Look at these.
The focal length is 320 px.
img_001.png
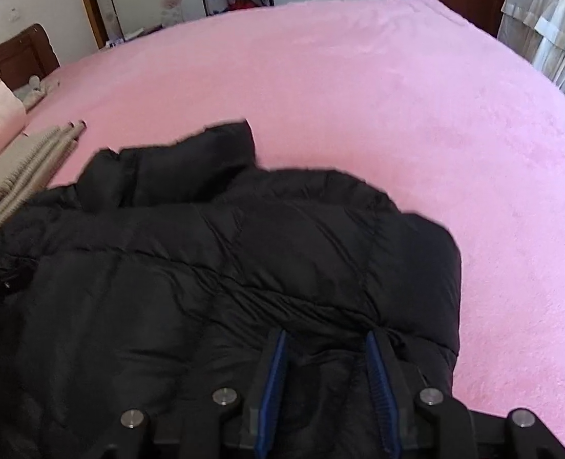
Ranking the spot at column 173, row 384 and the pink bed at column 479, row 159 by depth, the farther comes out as the pink bed at column 479, row 159.
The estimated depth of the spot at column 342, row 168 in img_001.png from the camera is 27.2 cm.
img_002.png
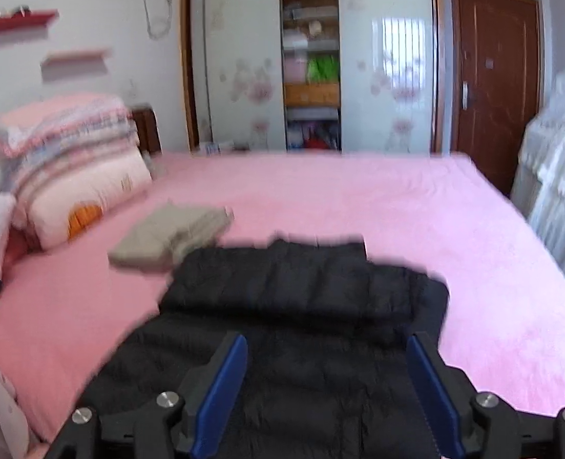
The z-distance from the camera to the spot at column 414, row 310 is 39.9 cm.
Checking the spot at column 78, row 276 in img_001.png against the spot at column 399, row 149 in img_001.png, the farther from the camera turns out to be the spot at column 399, row 149 in img_001.png.
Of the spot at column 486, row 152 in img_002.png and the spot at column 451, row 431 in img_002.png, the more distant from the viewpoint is the spot at column 486, row 152 in img_002.png.
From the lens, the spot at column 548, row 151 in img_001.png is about 24.4 cm away.
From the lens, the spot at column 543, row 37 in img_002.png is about 162.3 cm away.
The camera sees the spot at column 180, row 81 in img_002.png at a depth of 234.0 cm.
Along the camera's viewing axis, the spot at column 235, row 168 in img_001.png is 25.5 cm out.
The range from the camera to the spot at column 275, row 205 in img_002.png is 100.4 cm.
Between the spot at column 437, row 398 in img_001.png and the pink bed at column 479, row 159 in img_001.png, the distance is 26.3 cm.
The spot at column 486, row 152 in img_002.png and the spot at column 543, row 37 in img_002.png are 131.1 cm apart.
